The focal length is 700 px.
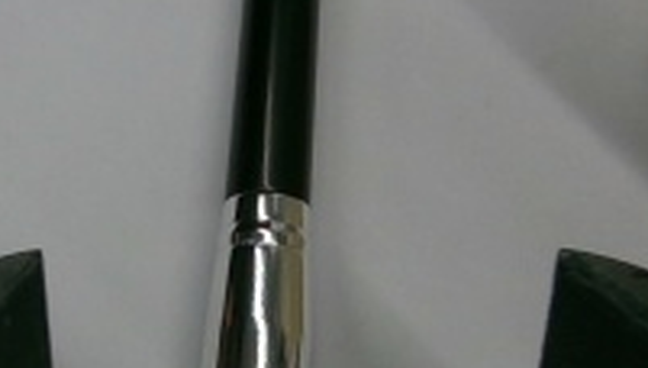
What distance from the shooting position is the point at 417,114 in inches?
6.31

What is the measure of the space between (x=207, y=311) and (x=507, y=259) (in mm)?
64

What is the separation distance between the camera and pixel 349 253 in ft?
0.479

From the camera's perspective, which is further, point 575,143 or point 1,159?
point 575,143

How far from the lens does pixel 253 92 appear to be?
14.1 cm

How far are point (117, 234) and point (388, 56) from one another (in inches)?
2.86

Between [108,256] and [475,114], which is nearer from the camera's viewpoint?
[108,256]

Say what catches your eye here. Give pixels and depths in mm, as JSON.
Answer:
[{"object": "black-handled brush", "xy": [269, 263], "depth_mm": 126}]

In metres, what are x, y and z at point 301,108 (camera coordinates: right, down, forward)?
(-0.005, -0.015, 0.141)

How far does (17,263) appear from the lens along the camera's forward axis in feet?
0.288

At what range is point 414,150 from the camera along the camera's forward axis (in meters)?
0.157

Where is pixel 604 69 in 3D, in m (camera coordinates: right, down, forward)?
(0.063, -0.026, 0.172)

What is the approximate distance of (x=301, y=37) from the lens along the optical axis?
5.78 inches

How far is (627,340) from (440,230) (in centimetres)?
7.0

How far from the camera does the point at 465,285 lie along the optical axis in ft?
0.485

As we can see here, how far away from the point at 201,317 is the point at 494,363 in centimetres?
5.9

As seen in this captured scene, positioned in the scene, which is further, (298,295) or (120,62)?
(120,62)

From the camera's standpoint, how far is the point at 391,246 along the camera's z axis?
0.148 meters
